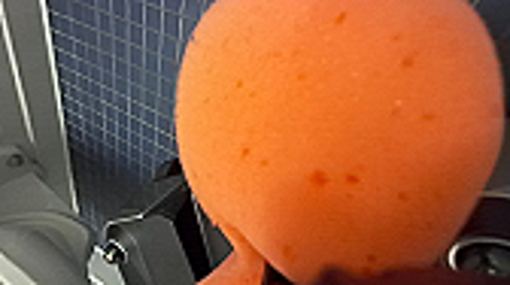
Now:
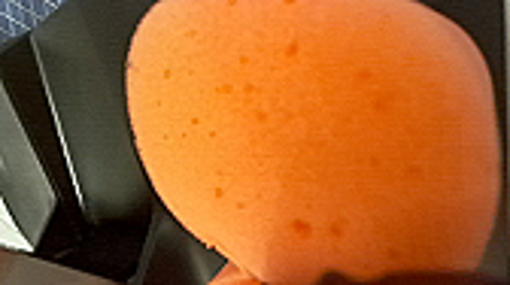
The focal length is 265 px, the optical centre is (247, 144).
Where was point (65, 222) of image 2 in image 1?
out of view
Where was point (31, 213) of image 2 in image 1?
out of view
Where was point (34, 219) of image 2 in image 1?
out of view
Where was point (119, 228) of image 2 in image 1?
out of view
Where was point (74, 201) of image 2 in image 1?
out of view
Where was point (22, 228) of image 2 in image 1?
out of view
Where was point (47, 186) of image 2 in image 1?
out of view
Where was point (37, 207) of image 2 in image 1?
out of view
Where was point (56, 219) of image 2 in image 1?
out of view
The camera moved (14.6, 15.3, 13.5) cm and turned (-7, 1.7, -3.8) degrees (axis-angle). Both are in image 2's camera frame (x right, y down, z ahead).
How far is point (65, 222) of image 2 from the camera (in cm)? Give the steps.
Match in image 1: out of view, so can't triangulate
Estimated depth ≈ 33.2 cm
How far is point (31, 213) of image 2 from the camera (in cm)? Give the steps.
Match in image 1: out of view, so can't triangulate
Estimated depth ≈ 38.8 cm
